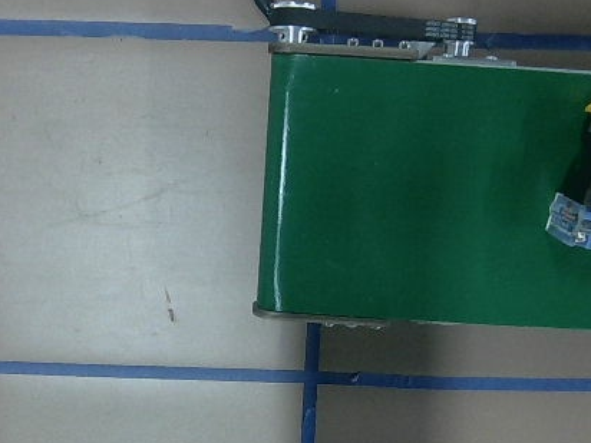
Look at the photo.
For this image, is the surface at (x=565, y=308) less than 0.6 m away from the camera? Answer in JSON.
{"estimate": true}
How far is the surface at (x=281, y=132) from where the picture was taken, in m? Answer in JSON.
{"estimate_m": 0.378}
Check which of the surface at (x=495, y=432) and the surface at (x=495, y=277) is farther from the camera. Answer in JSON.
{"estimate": "surface at (x=495, y=432)"}
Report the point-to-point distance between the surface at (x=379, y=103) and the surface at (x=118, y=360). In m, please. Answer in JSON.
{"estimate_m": 0.260}
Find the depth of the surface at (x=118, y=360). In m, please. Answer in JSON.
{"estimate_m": 0.473}
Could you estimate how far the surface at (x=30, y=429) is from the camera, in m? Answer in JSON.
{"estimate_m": 0.479}
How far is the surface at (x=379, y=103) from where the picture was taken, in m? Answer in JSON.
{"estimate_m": 0.377}
